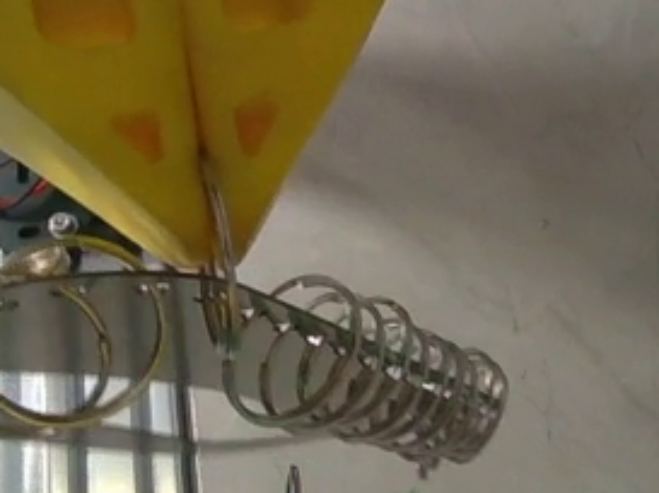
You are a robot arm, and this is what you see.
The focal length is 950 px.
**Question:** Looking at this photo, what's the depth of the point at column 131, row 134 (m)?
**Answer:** about 0.096m

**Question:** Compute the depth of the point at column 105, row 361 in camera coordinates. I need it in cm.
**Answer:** about 11.4cm

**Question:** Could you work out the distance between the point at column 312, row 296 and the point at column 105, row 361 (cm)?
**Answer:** about 33.0cm

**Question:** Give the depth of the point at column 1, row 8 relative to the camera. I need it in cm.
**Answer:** about 9.1cm

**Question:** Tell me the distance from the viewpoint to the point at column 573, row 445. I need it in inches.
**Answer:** about 16.4in

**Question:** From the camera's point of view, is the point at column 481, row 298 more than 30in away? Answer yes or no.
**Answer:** no

